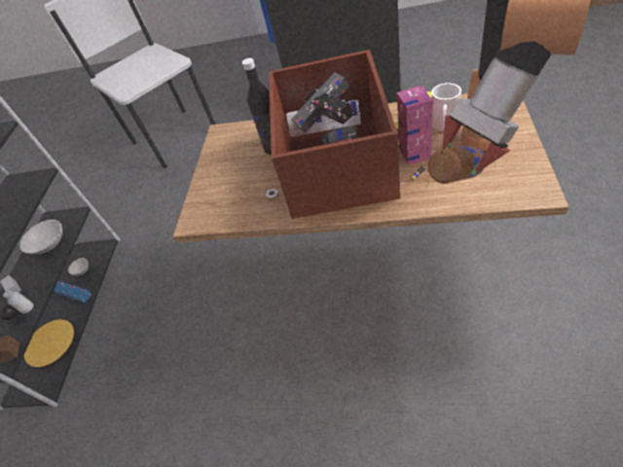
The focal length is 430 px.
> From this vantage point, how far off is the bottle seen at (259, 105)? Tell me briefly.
Close to 1.25 m.
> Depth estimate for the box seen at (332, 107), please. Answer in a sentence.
The camera is 1.15 m from the box seen at (332, 107).
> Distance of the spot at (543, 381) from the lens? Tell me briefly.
About 1.40 m from the camera.
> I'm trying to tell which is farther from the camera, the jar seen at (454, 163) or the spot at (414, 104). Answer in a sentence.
The more distant is the spot at (414, 104).
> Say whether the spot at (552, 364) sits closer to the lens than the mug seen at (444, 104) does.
No.
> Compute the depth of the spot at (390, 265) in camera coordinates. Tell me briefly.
Close to 1.79 m.
